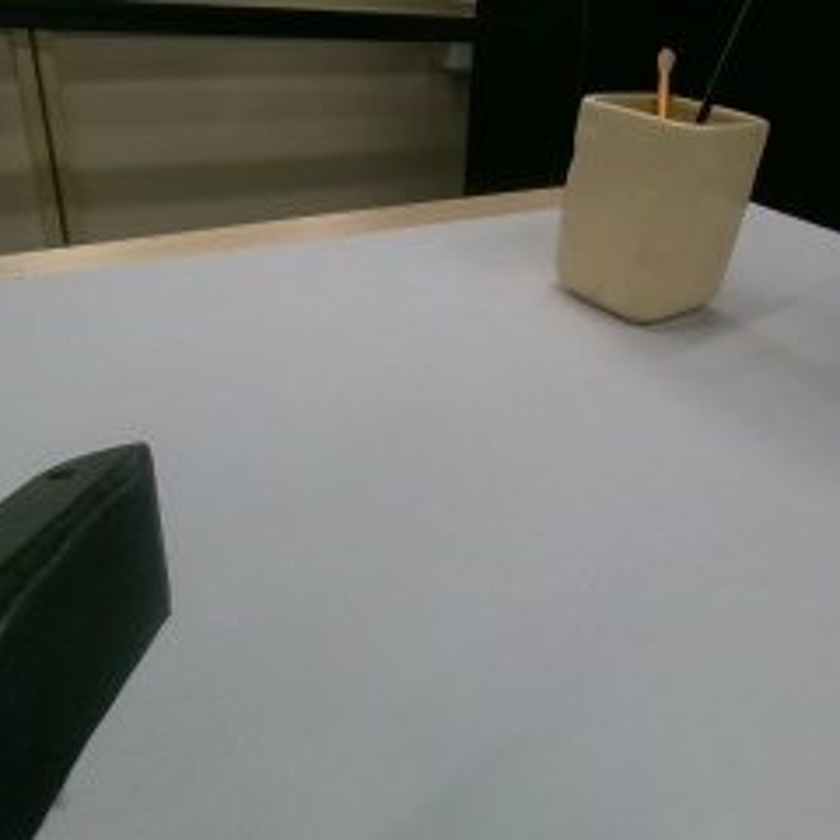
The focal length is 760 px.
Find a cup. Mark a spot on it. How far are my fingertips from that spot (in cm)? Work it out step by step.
Where the fingertips would meet: at (519, 464), depth ≈ 11.2 cm
Cup: at (663, 176), depth ≈ 38.2 cm
Forward = object depth − fingertip depth = 38.2 − 11.2 = 27.0 cm
Right of the fingertips ≈ 9.9 cm
Down from the fingertips ≈ -13.0 cm
Distance = √(forward² + right² + down²) = √(27.0² + 9.9² + (-13.0)²) = 31.6 cm
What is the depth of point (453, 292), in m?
0.443
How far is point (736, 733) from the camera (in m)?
0.202
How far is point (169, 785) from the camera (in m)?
0.174
